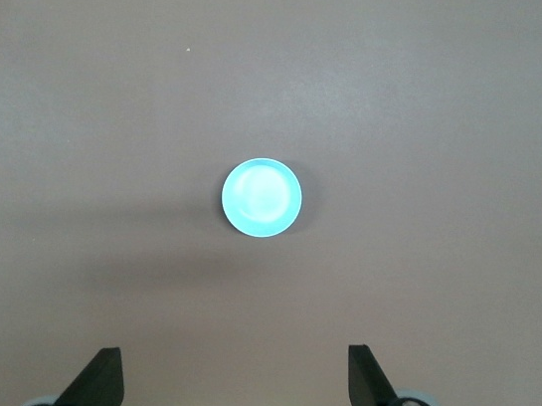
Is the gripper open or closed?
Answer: It's open.
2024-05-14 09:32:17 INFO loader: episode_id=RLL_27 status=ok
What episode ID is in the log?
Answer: The episode ID is RLL_27.
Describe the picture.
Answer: A small, round, light turquoise object like a bowl or lid sits on a plain grey-brown surface, with two dark gripper fingers at the bottom edge.
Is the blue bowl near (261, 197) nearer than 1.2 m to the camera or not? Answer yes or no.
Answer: yes
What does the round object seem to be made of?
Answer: It looks like smooth plastic.
